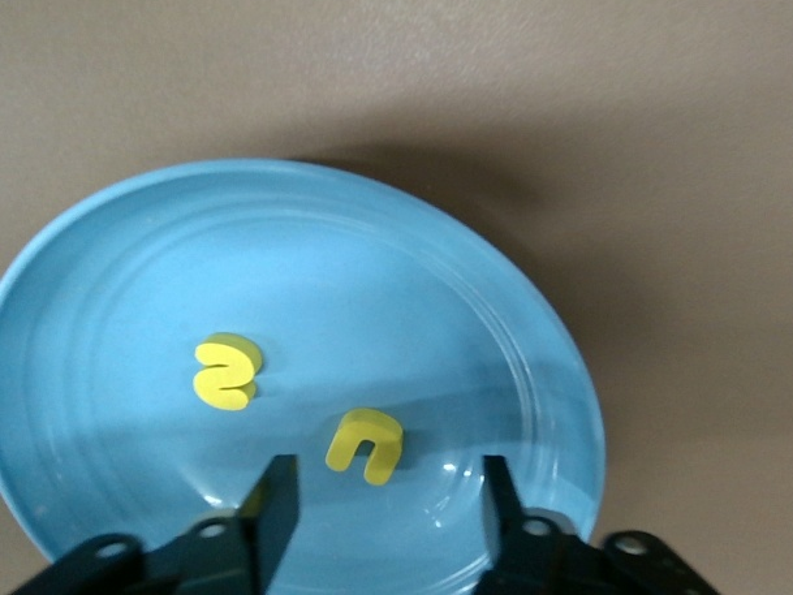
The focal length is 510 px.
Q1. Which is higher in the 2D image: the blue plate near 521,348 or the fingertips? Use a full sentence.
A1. The blue plate near 521,348 is higher in the 2D image.

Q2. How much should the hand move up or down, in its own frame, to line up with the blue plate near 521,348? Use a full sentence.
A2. The up/down move of the end effector in its own frame that lines it up with the blue plate near 521,348 is 1.8 inches up.

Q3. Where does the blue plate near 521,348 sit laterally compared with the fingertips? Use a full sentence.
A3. Compared with the fingertips, the blue plate near 521,348 sits off to the side by 1.6 inches to the right.

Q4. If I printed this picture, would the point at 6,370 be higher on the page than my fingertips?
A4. Yes.

